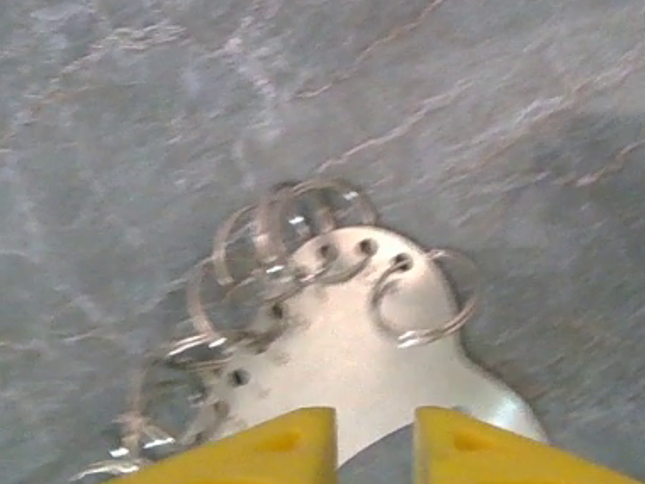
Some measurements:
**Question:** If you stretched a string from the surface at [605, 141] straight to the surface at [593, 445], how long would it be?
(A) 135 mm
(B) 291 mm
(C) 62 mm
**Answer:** C

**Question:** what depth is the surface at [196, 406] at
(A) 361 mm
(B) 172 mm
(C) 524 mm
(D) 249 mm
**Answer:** B

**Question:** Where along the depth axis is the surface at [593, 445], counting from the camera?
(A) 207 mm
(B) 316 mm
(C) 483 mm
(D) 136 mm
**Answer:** D

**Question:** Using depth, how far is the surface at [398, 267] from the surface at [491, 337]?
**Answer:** 25 mm

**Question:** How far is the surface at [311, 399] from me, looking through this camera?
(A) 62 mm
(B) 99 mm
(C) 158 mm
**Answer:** C

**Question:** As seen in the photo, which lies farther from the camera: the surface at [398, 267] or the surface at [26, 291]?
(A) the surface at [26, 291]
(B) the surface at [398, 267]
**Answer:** A

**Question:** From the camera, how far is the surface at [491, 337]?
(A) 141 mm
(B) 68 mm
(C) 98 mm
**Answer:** A

